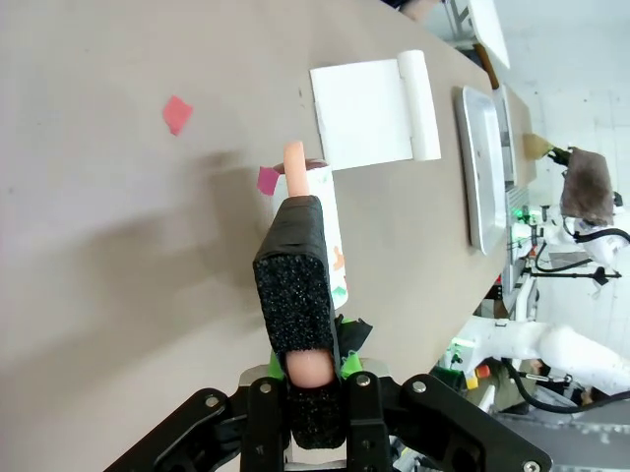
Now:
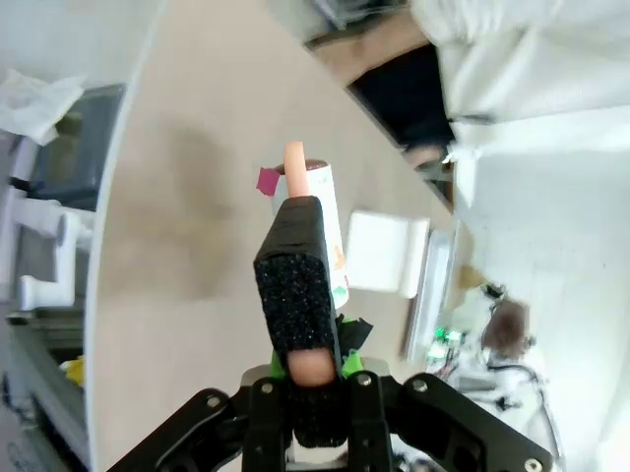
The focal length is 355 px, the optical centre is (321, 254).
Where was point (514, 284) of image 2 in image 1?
[581, 146]
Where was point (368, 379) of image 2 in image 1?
on the gripper
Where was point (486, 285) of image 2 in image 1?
[553, 151]
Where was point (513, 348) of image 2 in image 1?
[599, 212]
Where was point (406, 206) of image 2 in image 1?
hidden
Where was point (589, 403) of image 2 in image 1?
out of view
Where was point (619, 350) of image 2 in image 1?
out of view
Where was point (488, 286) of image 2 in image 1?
[555, 152]
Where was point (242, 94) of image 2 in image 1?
out of view
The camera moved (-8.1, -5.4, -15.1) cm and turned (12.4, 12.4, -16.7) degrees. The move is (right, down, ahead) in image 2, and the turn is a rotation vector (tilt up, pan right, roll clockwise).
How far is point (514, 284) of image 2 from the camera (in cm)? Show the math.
In image 1: (581, 146)
Lens distortion: too large to triangulate
Depth ≈ 345.8 cm
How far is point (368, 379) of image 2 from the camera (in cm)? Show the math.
In image 1: it moves with the camera, so can't triangulate
Depth ≈ 10.9 cm
